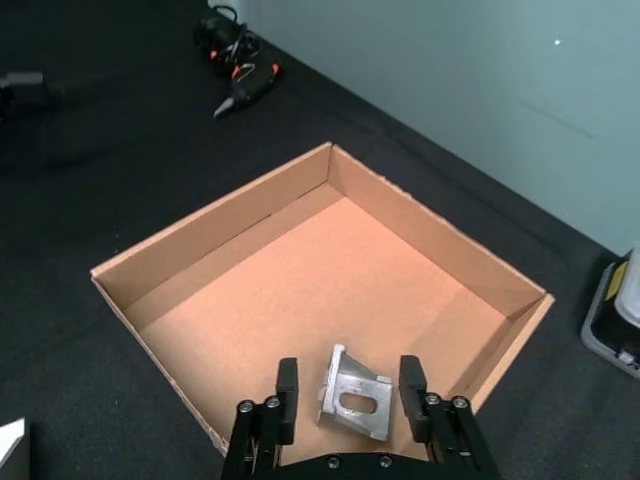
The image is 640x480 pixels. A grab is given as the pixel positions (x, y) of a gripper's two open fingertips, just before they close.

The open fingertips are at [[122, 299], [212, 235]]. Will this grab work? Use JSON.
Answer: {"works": false, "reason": "too_narrow"}

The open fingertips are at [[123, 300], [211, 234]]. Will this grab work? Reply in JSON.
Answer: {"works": false, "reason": "too_narrow"}

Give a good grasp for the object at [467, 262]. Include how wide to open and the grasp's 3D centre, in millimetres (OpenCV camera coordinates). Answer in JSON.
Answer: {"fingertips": [[465, 369], [495, 395]], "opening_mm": 21, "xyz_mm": [97, 86, 237]}

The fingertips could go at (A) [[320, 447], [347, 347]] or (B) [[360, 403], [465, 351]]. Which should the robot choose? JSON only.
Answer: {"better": "A", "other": "finger_hits_object"}

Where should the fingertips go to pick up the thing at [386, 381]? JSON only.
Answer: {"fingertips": [[305, 453], [380, 348]]}

